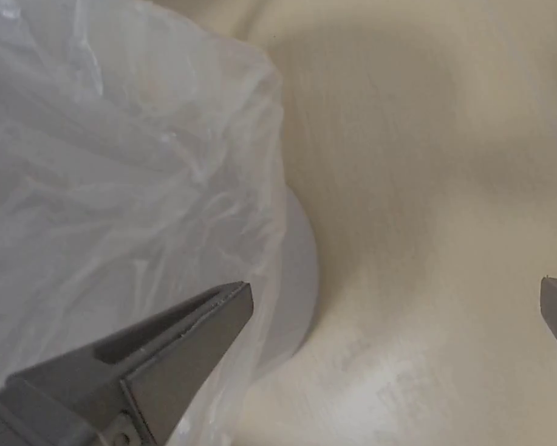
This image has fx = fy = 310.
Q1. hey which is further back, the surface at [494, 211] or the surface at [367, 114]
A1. The surface at [367, 114]

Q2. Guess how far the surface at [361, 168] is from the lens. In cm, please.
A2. 23.4 cm

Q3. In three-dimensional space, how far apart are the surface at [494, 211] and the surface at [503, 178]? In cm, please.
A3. 2.4 cm

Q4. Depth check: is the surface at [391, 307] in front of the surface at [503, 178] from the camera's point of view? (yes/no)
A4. No

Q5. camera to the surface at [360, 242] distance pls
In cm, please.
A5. 23.0 cm

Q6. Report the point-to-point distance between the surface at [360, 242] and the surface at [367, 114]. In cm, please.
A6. 10.2 cm

